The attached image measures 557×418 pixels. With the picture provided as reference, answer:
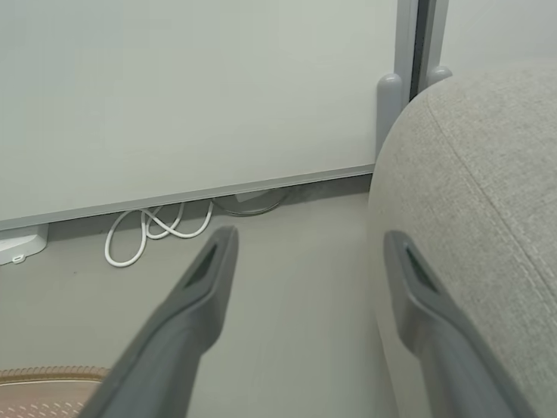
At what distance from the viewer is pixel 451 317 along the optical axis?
71 millimetres

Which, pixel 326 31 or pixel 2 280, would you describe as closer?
pixel 326 31

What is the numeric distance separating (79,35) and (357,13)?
1.213ft

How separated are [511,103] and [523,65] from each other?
0.077m

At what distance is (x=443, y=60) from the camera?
1.821ft

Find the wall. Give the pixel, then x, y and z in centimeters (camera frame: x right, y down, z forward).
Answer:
[97,66], at (-24.7, -19.6, 53.3)

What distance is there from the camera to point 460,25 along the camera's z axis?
0.520 metres

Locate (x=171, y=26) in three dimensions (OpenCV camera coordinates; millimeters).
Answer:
(-139, -241, 504)

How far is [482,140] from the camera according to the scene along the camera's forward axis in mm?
220

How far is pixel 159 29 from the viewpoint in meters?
0.506

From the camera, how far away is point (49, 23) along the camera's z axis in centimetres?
49.6

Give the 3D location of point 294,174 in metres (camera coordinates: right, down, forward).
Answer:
(0.029, -0.063, 0.672)

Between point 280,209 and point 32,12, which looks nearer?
point 32,12

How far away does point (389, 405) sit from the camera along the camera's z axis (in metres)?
0.428

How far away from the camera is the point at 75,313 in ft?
2.006

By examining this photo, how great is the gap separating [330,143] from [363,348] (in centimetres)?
33.8

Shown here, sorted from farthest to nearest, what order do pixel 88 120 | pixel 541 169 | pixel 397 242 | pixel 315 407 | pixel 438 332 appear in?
pixel 88 120 > pixel 315 407 > pixel 541 169 > pixel 397 242 > pixel 438 332

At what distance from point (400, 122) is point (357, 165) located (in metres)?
0.349
